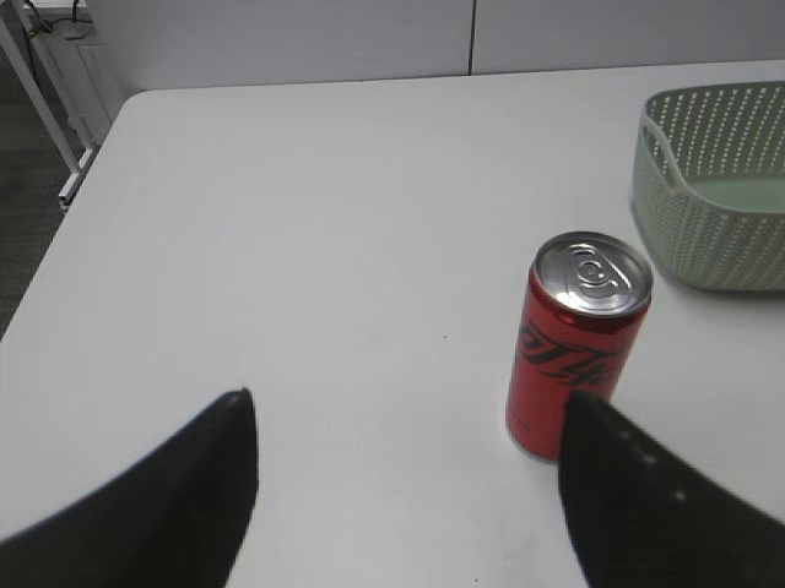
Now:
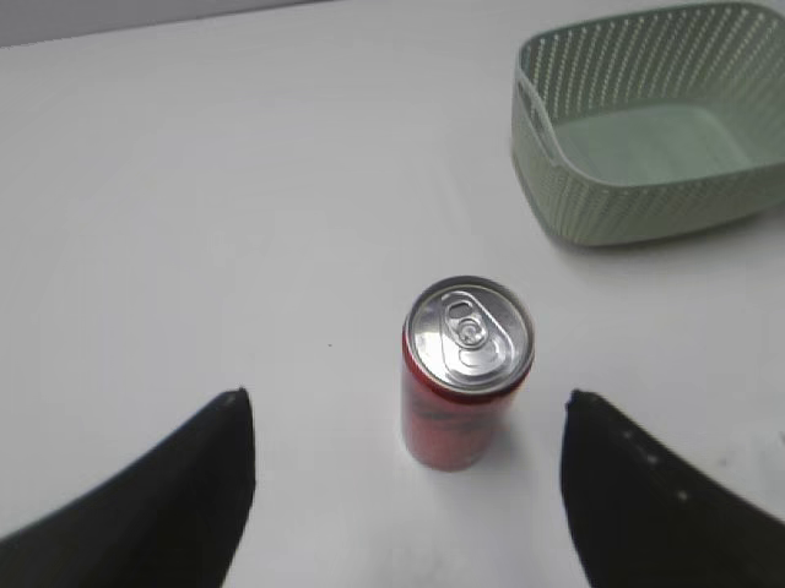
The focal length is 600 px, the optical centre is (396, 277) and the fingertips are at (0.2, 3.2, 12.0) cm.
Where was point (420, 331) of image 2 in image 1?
[547, 269]
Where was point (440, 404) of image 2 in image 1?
[561, 335]
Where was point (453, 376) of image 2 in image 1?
[576, 303]
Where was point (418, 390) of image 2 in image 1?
[540, 319]
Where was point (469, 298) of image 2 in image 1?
[591, 248]
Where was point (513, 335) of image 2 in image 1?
[630, 278]
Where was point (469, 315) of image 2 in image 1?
[591, 260]
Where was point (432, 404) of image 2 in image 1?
[552, 337]
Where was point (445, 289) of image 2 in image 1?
[571, 240]
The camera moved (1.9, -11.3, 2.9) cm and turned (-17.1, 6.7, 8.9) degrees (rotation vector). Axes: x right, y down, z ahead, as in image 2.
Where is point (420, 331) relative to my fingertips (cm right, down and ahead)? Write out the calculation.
Same point in image 1: (547, 269)
Lens distortion: small
Corrected for the turn = (547, 269) rotated by (17.1, -6.7, -8.9) degrees = (463, 67)
Disparity in y = 67 - 331 = -264 px
Pixels from centre = 67 - 277 = -210 px
Depth = (focal length * move down - pixels from centre * move ahead) / disparity = (600 * (-11.3) - (-210) * 2.9) / (-264) = (-6780 - (-609)) / (-264) = -6171 / (-264) = 23.4 cm
Right of the camera = (x - centre x) * depth / focal length = (420 - 396) * 23.4 / 600 = 0.9 cm
Down from the camera = (y - centre y) * depth / focal length = (331 - 277) * 23.4 / 600 = 2.1 cm
Offset = (right, down, depth) - fingertips = (0.9, 2.1, 23.4) - (0.2, 3.2, 12.0) = (0.7, -1.1, 11.4) cm
If I closed now, would that point be between the fingertips? no
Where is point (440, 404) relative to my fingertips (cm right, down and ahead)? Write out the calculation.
Same point in image 1: (561, 335)
Lens distortion: small
Corrected for the turn = (561, 335) rotated by (17.1, -6.7, -8.9) degrees = (483, 134)
Disparity in y = 134 - 404 = -270 px
Pixels from centre = 134 - 277 = -143 px
Depth = (focal length * move down - pixels from centre * move ahead) / disparity = (600 * (-11.3) - (-143) * 2.9) / (-270) = (-6780 - (-414.7)) / (-270) = -6365.3 / (-270) = 23.6 cm
Right of the camera = (x - centre x) * depth / focal length = (440 - 396) * 23.6 / 600 = 1.7 cm
Down from the camera = (y - centre y) * depth / focal length = (404 - 277) * 23.6 / 600 = 5.0 cm
Offset = (right, down, depth) - fingertips = (1.7, 5.0, 23.6) - (0.2, 3.2, 12.0) = (1.5, 1.8, 11.6) cm
If I closed now, would that point be between the fingertips? no
